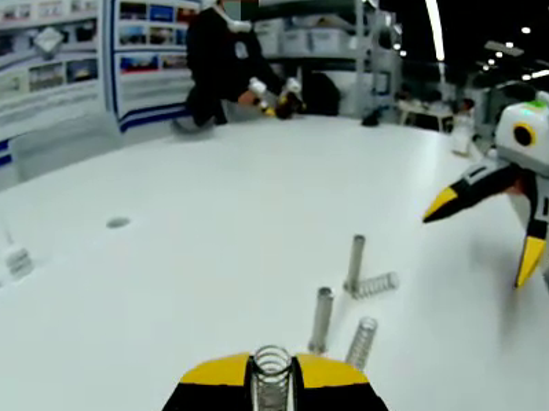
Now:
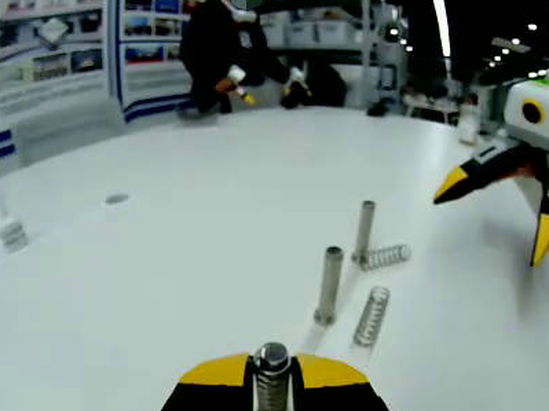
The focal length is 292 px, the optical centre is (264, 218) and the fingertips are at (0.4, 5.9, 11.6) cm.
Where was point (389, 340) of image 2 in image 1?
[377, 366]
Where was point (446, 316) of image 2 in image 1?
[430, 341]
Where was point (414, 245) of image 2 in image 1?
[403, 270]
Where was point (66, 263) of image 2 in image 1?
[74, 291]
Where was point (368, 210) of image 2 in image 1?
[358, 245]
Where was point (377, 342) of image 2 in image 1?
[365, 369]
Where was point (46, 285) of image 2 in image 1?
[55, 314]
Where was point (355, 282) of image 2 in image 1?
[346, 311]
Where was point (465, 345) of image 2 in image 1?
[448, 369]
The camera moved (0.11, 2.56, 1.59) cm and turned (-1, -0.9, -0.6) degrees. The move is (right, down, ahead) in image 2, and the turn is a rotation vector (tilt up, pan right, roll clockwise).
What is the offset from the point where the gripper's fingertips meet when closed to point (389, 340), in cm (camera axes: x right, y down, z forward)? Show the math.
In image 1: (377, 366)
Lens distortion: too large to triangulate
Depth ~ 17.4 cm
Right of the camera ~ 8.5 cm
Down from the camera ~ 8.3 cm
Offset = (right, down, depth) - fingertips = (8.5, 8.3, 17.4) - (0.4, 5.9, 11.6) = (8.1, 2.4, 5.8) cm
If I closed now, would that point be between the fingertips? no
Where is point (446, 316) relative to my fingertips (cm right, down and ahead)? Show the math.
In image 1: (430, 341)
Lens distortion: too large to triangulate
Depth ~ 18.6 cm
Right of the camera ~ 14.1 cm
Down from the camera ~ 7.7 cm
Offset = (right, down, depth) - fingertips = (14.1, 7.7, 18.6) - (0.4, 5.9, 11.6) = (13.7, 1.8, 7.0) cm
If I closed now, would that point be between the fingertips? no
